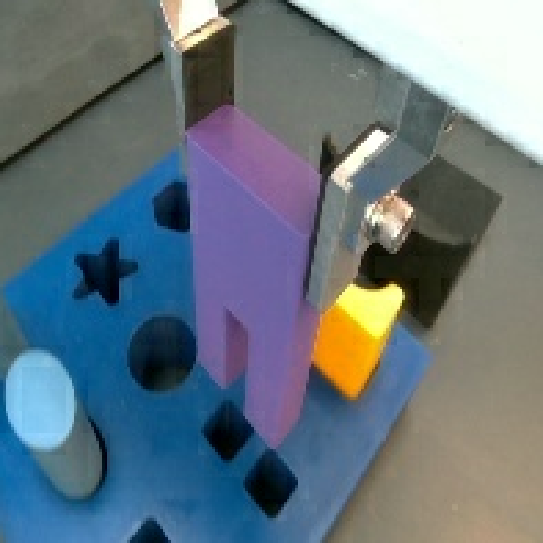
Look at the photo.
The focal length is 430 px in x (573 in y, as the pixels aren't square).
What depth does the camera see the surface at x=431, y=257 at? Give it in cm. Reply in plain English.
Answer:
The depth is 31.8 cm.
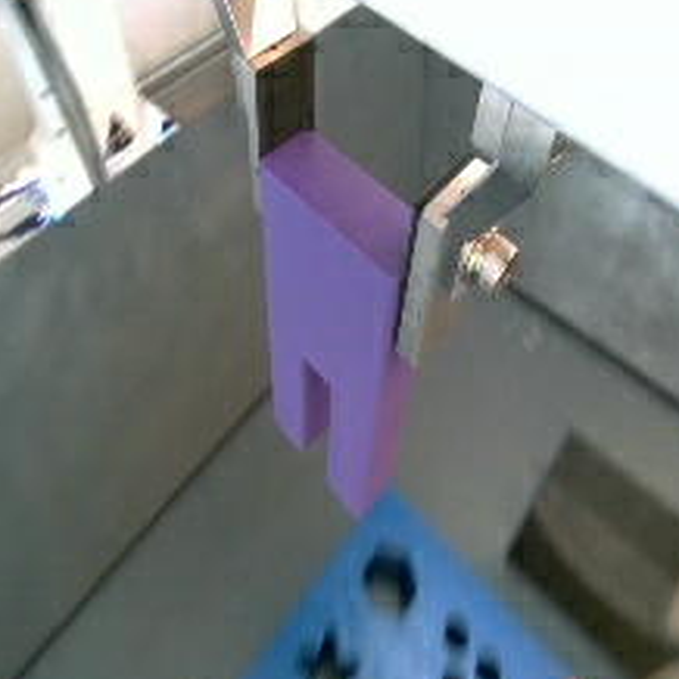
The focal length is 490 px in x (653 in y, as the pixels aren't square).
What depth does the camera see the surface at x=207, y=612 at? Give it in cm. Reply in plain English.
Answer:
The depth is 39.9 cm.
